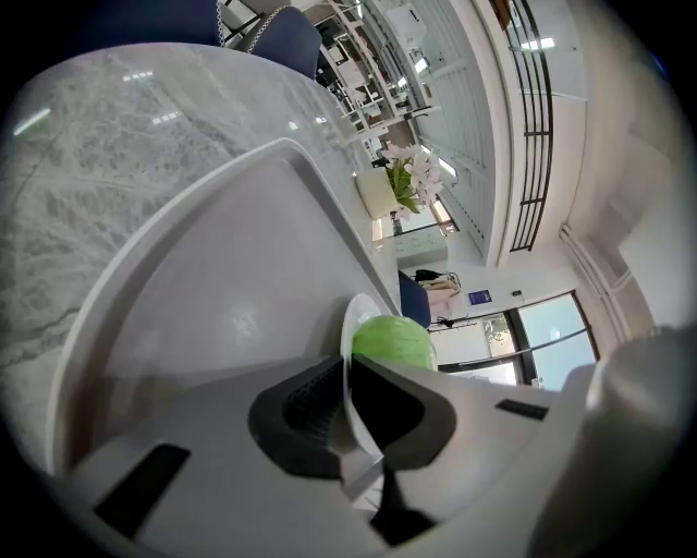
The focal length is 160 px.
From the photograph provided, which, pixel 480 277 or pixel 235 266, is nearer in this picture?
pixel 235 266

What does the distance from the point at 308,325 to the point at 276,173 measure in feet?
0.398

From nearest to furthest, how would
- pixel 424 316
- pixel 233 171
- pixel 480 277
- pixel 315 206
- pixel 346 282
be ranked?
pixel 233 171, pixel 315 206, pixel 346 282, pixel 424 316, pixel 480 277

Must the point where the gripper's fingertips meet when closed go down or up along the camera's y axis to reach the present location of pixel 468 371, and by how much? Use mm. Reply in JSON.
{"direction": "down", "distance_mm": 1742}

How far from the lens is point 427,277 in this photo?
318.1 centimetres

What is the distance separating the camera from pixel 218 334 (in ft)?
0.212

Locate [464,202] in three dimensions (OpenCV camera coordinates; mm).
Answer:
(3231, -2033, 3746)

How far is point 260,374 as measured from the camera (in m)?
0.078

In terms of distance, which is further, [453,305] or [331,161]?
[453,305]

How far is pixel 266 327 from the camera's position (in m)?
0.089

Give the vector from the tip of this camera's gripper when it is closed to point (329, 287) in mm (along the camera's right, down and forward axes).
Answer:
(-25, -43, 44)

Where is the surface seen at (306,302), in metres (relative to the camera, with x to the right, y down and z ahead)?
(-0.031, 0.020, 0.124)

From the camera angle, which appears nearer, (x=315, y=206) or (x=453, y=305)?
(x=315, y=206)

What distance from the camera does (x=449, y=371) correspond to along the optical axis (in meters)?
2.601

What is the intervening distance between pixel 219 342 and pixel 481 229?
456.3cm

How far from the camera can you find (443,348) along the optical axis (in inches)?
112.53

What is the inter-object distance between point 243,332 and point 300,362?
0.047 m

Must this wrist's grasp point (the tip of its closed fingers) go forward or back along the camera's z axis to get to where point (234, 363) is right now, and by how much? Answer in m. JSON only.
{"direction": "back", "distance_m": 0.042}

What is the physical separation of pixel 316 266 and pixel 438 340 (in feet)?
12.001

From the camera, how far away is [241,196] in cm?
8.6

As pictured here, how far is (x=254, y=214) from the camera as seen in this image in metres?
0.094

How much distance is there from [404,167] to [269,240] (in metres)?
0.313

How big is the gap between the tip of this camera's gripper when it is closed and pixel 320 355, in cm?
3.4

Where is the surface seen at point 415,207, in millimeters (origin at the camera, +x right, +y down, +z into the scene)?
(173, -173, 381)

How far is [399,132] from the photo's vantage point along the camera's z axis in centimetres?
449.5

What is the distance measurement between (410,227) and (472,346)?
143.79 inches

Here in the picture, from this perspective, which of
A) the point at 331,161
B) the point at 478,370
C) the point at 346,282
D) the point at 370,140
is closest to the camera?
the point at 346,282
